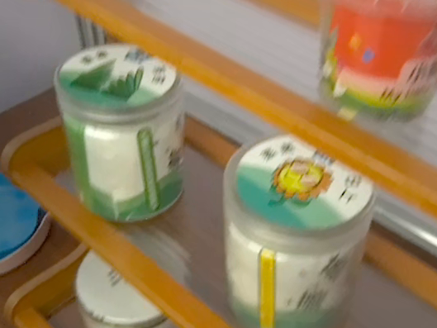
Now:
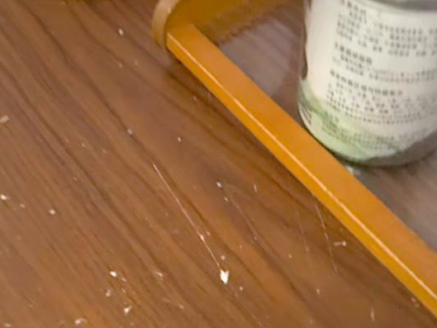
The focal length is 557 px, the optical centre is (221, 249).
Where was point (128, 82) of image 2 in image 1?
out of view
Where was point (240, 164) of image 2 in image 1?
out of view
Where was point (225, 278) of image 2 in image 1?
out of view
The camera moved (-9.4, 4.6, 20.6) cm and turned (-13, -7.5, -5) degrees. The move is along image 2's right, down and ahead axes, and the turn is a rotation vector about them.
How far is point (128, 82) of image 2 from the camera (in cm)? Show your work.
In image 1: out of view, so can't triangulate
Depth ~ 35.5 cm
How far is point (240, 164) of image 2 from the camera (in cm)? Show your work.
In image 1: out of view, so can't triangulate
Depth ~ 32.0 cm
